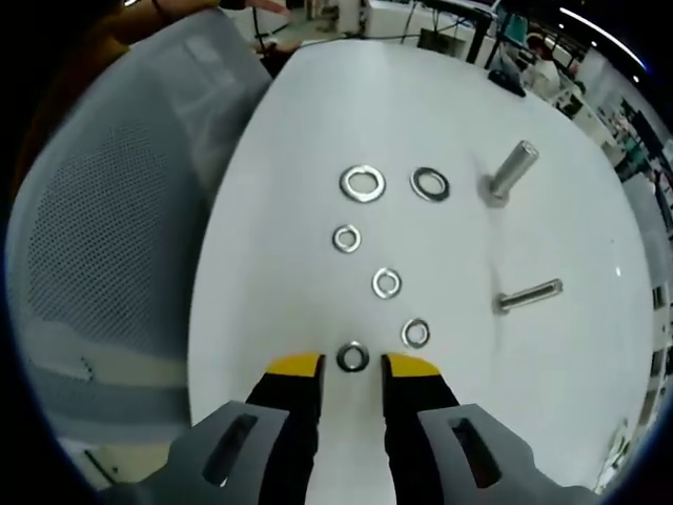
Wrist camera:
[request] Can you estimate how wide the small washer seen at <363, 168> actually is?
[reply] 0.035m
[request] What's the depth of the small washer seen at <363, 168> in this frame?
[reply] 0.172m
